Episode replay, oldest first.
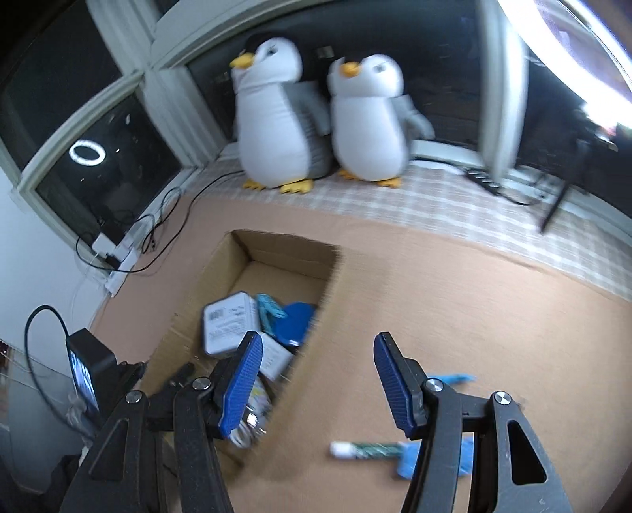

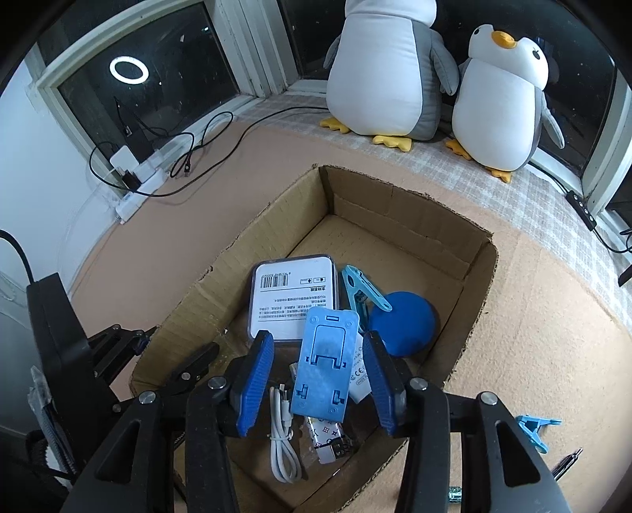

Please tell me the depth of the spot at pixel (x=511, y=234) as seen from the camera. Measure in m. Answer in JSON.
{"estimate_m": 0.202}
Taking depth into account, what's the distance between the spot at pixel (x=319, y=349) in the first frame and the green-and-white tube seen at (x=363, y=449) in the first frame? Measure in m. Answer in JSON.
{"estimate_m": 0.108}
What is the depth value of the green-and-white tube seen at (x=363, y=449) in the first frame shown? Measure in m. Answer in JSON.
{"estimate_m": 0.175}
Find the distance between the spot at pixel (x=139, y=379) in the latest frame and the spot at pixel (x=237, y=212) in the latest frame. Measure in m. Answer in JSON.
{"estimate_m": 0.222}
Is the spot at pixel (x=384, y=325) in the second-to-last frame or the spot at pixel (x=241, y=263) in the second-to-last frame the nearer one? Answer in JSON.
{"estimate": "spot at pixel (x=384, y=325) in the second-to-last frame"}
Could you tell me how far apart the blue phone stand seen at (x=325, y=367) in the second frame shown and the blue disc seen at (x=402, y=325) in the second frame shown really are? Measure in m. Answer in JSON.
{"estimate_m": 0.061}
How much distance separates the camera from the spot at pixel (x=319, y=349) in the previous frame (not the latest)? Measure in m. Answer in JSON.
{"estimate_m": 0.231}
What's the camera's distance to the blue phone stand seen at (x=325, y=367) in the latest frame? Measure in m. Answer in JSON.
{"estimate_m": 0.152}
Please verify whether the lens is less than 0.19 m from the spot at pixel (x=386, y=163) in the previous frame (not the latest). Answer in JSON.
{"estimate": false}
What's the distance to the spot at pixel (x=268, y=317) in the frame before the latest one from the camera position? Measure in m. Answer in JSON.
{"estimate_m": 0.267}
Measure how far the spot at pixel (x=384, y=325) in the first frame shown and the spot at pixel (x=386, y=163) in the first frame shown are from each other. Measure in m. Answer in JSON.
{"estimate_m": 0.231}
